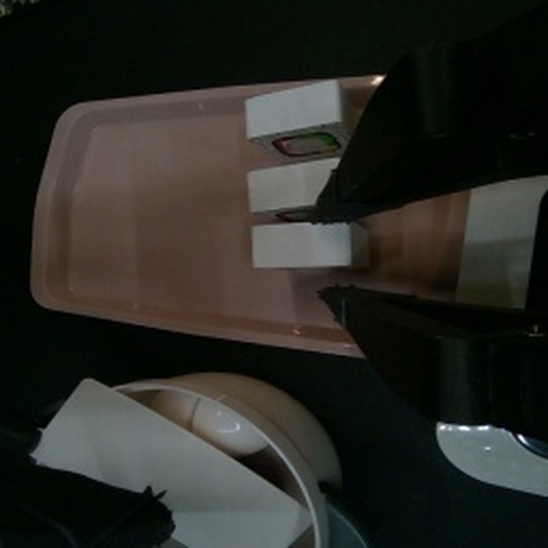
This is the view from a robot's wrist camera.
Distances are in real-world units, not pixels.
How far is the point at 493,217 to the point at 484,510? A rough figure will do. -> 14 centimeters
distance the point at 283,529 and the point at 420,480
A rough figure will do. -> 6 centimeters
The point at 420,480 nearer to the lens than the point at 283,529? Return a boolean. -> False
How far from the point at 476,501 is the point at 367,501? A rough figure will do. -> 4 centimeters
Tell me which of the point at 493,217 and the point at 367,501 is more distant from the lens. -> The point at 367,501
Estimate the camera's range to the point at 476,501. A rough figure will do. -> 16 centimeters
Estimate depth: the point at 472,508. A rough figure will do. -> 16 centimeters
